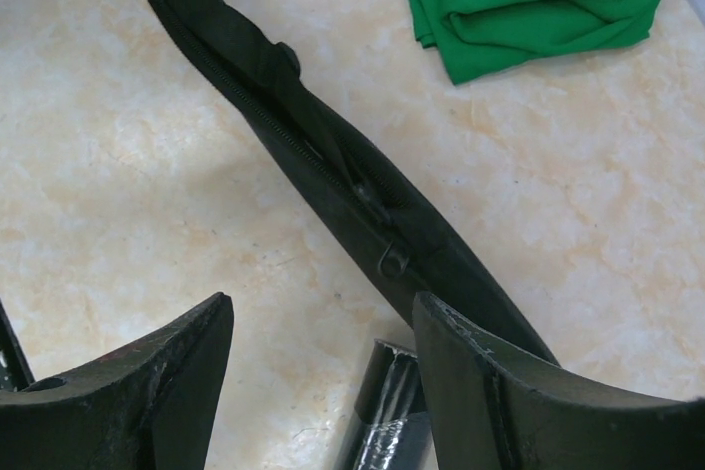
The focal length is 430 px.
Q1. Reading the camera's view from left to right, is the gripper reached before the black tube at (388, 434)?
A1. yes

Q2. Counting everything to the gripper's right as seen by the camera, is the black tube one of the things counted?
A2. yes

